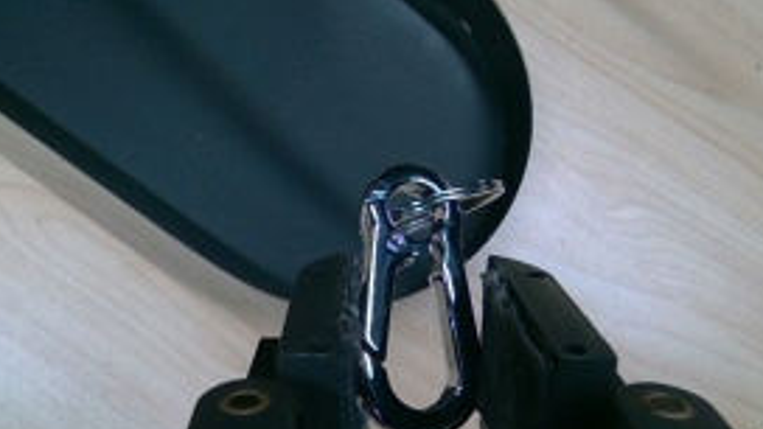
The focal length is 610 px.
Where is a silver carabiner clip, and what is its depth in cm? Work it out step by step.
Position in the image: (413, 208)
Edges: (361, 296), (470, 309)
Apparent size = sqrt((470 - 361)^2 + (309 - 296)^2) = 110 px
True size: about 1.7 cm
Depth = focal length * true size / apparent size = 610 * 1.7 / 110 = 9.4 cm
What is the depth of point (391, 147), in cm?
26.5
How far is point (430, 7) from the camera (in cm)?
26.8
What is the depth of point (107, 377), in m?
0.247
